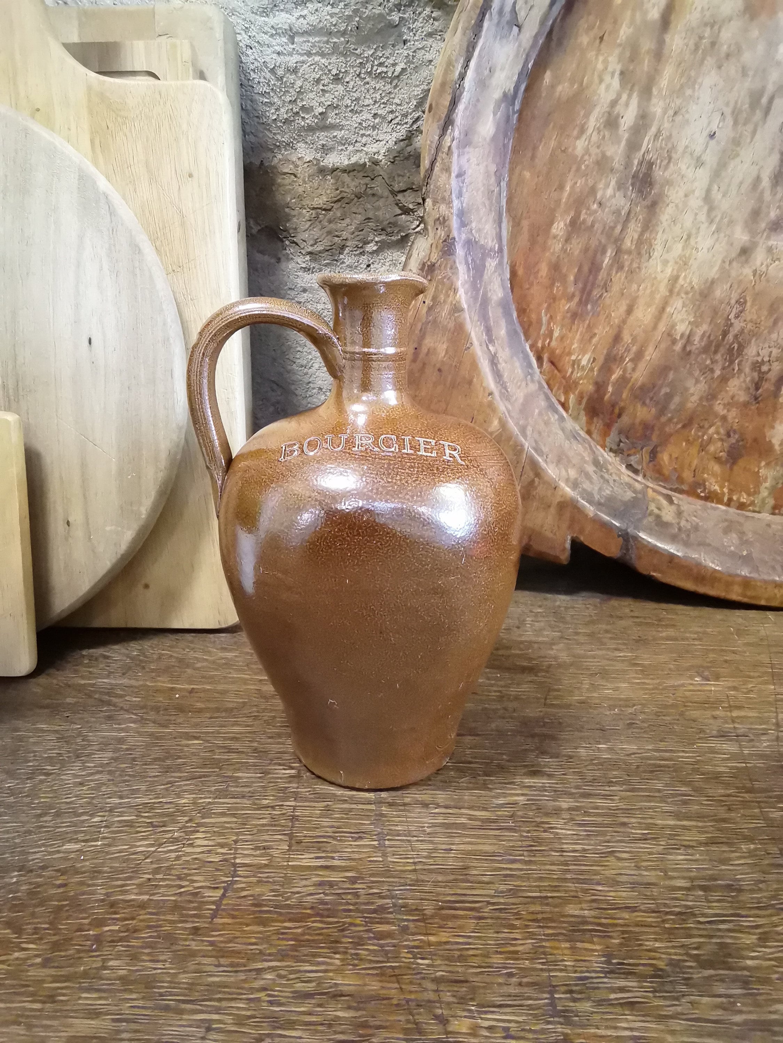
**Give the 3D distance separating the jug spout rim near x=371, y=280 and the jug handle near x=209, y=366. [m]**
Looks like 0.108 m.

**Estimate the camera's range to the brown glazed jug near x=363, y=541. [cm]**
Estimated at 46.9 cm.

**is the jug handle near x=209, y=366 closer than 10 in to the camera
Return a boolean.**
false

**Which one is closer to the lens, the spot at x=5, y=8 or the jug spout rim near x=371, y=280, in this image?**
That would be the jug spout rim near x=371, y=280.

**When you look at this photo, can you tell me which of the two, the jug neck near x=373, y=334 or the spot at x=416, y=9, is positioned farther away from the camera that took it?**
The spot at x=416, y=9 sits farther back.

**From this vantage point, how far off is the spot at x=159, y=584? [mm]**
678 mm.

